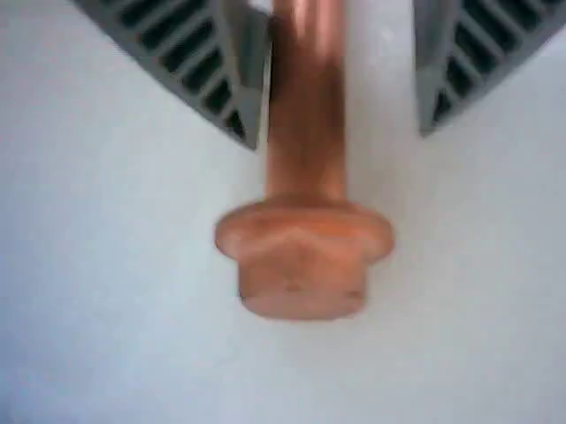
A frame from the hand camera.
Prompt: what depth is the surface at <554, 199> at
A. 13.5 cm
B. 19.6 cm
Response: A. 13.5 cm

